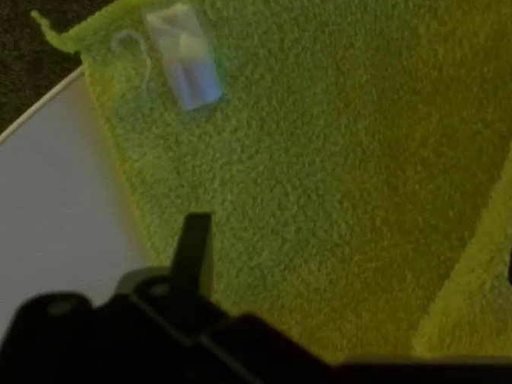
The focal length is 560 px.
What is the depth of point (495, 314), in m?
0.21
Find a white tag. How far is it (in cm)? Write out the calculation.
Location: (183, 56)
Opposite edges: (167, 7), (205, 105)
Size in pixels = sqrt((205 - 167)^2 + (105 - 7)^2) = 105 px
Physical size: about 3.8 cm
Distance = focal length * physical size / size in pixels = 560 * 3.8 / 105 = 20.3 cm
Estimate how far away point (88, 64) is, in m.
0.21
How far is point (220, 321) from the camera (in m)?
0.10
